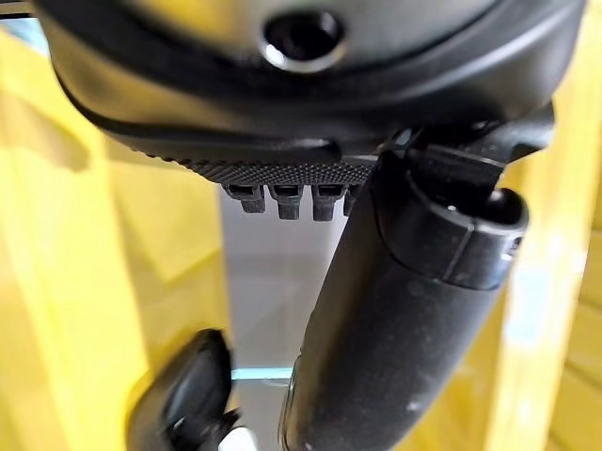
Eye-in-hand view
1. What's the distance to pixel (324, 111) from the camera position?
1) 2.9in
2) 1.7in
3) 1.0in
2) 1.7in
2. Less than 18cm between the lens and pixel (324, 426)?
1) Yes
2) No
1) Yes
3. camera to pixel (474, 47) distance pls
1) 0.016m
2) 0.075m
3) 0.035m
3) 0.035m
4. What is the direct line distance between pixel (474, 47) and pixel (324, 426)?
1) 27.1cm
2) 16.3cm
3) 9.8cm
3) 9.8cm
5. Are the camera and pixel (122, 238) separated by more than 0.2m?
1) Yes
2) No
1) Yes
